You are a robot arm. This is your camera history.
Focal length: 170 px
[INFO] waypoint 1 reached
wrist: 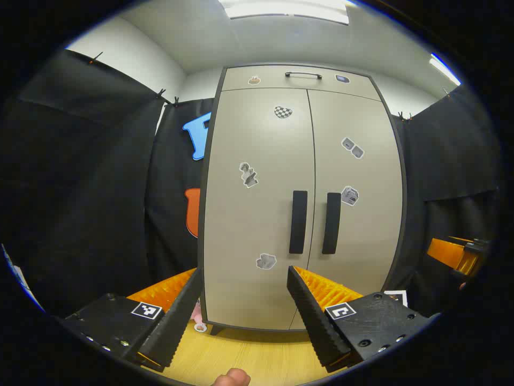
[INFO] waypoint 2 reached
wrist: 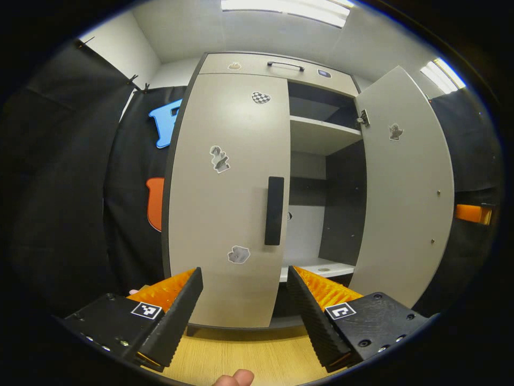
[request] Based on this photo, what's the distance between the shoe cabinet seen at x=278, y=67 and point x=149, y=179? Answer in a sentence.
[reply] distance from the shoe cabinet seen at x=278, y=67 to point x=149, y=179 is roughly 716 millimetres
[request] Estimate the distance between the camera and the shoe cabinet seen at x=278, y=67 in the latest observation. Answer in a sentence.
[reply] The distance between the lens and the shoe cabinet seen at x=278, y=67 in the latest observation is 363 millimetres.
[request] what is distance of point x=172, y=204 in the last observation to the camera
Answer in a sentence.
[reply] Along the camera's viewing axis, point x=172, y=204 in the last observation is 302 millimetres out.
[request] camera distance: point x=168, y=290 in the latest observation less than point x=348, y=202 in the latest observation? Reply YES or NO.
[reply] YES.
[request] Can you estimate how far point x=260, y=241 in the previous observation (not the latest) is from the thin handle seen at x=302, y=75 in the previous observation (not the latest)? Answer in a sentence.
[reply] The distance separating the thin handle seen at x=302, y=75 in the previous observation (not the latest) and point x=260, y=241 in the previous observation (not the latest) is roughly 528 millimetres.
